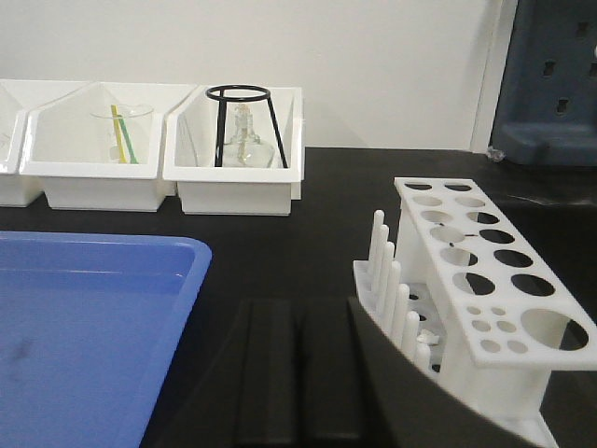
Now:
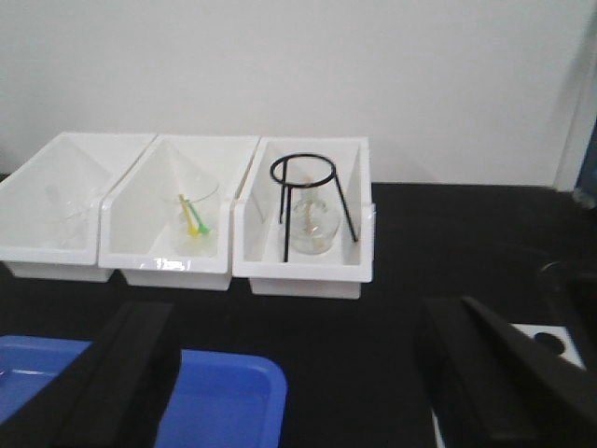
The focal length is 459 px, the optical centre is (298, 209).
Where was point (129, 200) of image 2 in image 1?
[57, 119]
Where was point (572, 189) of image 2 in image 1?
[485, 150]
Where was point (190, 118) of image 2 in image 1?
[129, 76]
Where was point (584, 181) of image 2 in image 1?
[495, 138]
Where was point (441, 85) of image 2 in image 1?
[367, 47]
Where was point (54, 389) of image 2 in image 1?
on the gripper
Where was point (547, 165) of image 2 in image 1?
[463, 129]
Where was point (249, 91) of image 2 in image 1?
[189, 48]
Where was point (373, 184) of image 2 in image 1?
[308, 148]
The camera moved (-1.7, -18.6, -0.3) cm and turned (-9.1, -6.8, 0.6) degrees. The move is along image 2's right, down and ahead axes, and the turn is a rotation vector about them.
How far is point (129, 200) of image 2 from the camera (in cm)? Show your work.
In image 1: (57, 119)
Lens distortion: small
Without the rotation = (57, 119) rotated by (9.1, 6.8, -0.6) degrees = (113, 50)
Parallax in y = 50 - 200 = -150 px
Pixels from centre = 50 - 209 = -159 px
Depth = (focal length · move down - pixels from centre · move ahead) / parallax = (459 · (-18.6) - (-159) · (-0.3)) / (-150) = (-8537.4 - 47.7) / (-150) = -8585.1 / (-150) = 57.2 cm
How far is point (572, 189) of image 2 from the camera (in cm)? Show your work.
In image 1: (485, 150)
Lens distortion: small
Without the rotation = (485, 150) rotated by (9.1, 6.8, -0.6) degrees = (559, 65)
Parallax in y = 65 - 189 = -124 px
Pixels from centre = 65 - 209 = -144 px
Depth = (focal length · move down - pixels from centre · move ahead) / parallax = (459 · (-18.6) - (-144) · (-0.3)) / (-124) = (-8537.4 - 43.2) / (-124) = -8580.6 / (-124) = 69.2 cm
